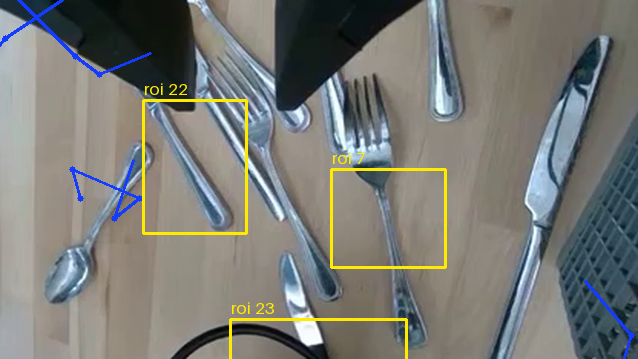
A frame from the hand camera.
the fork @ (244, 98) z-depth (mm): 360
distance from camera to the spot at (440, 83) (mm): 312
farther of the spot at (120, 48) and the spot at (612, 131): spot at (612, 131)
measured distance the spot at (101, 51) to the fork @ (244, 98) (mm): 290
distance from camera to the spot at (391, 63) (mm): 323
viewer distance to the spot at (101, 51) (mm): 73
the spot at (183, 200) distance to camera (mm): 397
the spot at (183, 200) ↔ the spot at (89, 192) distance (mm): 99
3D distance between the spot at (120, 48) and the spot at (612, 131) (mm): 292
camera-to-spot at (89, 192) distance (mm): 429
